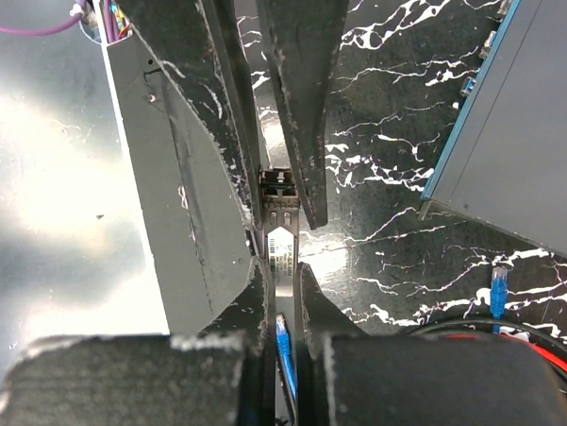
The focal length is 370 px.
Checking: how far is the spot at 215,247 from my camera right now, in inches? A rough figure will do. Estimated at 16in.
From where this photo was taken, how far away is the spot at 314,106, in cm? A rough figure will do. Roughly 8cm.
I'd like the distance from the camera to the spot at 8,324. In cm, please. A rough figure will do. Looks like 48cm.
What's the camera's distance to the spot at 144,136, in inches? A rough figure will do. About 17in from the camera.
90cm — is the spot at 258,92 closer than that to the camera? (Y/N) Y
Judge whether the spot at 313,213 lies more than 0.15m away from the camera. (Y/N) N
